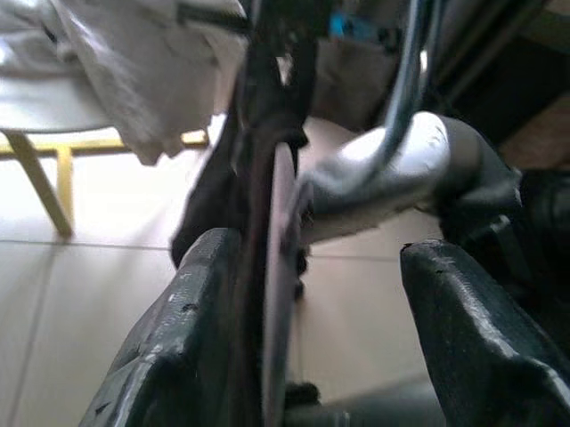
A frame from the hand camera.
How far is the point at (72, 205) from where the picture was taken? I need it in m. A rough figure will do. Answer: 0.85 m.
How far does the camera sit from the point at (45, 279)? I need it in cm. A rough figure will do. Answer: 79 cm.
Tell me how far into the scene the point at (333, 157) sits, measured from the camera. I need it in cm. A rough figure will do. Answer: 37 cm.
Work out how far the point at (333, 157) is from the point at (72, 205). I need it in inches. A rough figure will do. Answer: 29 in.
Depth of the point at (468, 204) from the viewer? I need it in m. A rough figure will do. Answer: 0.30 m.
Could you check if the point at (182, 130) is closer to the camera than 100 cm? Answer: Yep.
